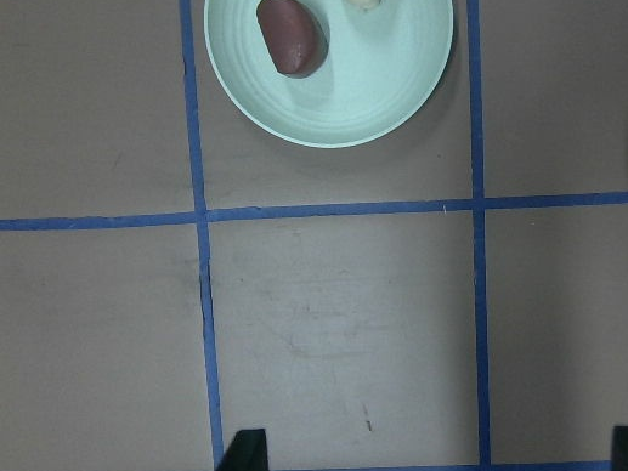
Teleop check: in the wrist view, should I jog up or down to line up with the plate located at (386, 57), and how far? Answer in a sentence.
I'd say 17.5 centimeters up.
Where is the plate left-right relative to the gripper fingers, and how far? Tell me briefly.
Something like 1.7 centimeters left.
